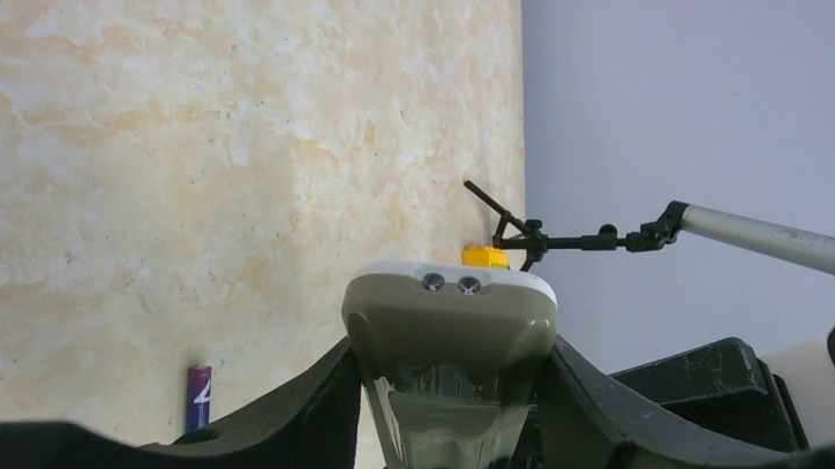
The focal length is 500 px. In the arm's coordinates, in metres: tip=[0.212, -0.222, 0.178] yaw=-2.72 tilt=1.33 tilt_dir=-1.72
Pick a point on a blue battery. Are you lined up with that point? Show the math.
Blue battery: at (198, 373)
Going straight down, the gripper lands at: (112, 332)
Gap right in the picture ≈ 0.040 m
Gap up in the picture ≈ -0.021 m
Picture right, in the arm's axes = (cos(yaw), sin(yaw)) = (cos(-2.72), sin(-2.72)) = (-0.912, -0.409)
Picture up, in the arm's axes = (-sin(yaw), cos(yaw)) = (0.409, -0.912)
Move = gap right * picture right + gap up * picture up = 0.040 * (-0.912, -0.409) + (-0.021) * (0.409, -0.912) = (-0.045, 0.003) m
New position = tip + move = (0.212, -0.222) + (-0.045, 0.003) = (0.167, -0.219) m
Distance to move = sqrt((-0.045)^2 + 0.003^2) = 0.045 m
Lined up (within 0.02 m)? 0.045 >= 0.02, so no
